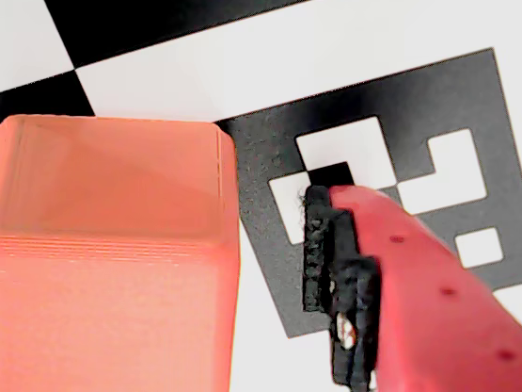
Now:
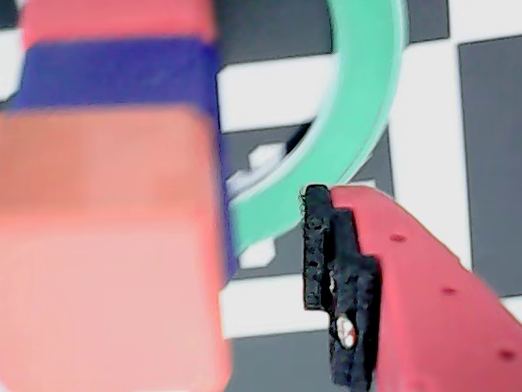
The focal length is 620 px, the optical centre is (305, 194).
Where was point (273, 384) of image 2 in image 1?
out of view
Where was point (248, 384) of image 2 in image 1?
out of view
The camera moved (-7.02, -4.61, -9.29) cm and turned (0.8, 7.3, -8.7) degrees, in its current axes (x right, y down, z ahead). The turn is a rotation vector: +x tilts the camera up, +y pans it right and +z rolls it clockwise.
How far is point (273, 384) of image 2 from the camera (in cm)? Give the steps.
Same point in image 1: out of view, so can't triangulate
Estimated depth ~ 14.7 cm
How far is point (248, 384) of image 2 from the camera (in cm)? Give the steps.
Same point in image 1: out of view, so can't triangulate
Estimated depth ~ 14.7 cm
